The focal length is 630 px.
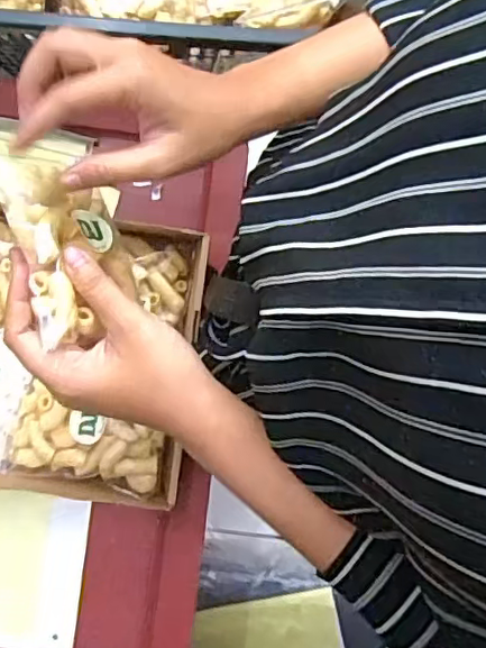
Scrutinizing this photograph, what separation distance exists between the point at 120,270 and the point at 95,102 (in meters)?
0.113

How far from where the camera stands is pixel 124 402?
32.8 centimetres

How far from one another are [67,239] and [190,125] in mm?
96

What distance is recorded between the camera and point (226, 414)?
0.322 meters

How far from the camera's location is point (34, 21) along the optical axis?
42.2 centimetres

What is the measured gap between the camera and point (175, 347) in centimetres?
32.5

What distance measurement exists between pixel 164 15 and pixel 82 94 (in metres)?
0.278

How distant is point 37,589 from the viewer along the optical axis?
1.897 ft

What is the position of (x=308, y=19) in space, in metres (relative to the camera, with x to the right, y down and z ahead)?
(0.056, -0.254, 0.492)

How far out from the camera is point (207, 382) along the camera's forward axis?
0.323m

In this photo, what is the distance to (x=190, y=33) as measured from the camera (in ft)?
1.430

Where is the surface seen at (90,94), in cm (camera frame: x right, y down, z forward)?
(-7.4, -11.0, 28.2)

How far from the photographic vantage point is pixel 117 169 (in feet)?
0.986

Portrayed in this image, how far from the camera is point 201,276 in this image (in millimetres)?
507

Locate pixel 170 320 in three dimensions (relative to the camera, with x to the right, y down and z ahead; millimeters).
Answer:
(-64, -5, 543)

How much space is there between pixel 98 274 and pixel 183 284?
0.732 ft
